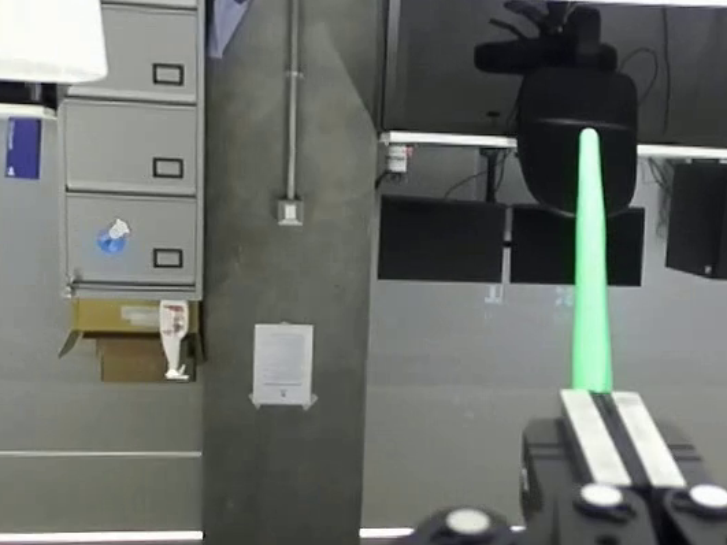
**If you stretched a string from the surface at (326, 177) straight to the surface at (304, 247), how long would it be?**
26.0 cm or so.

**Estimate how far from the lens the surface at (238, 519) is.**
I'd say 349.2 cm.

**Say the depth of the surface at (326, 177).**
Maybe 337.4 cm.

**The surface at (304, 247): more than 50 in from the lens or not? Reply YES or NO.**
YES.

